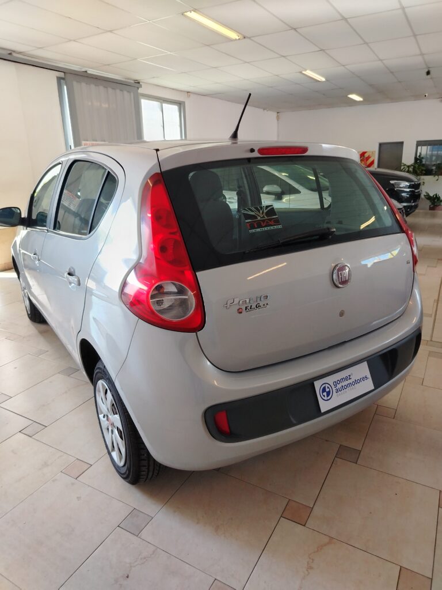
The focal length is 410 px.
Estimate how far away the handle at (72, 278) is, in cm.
181.2
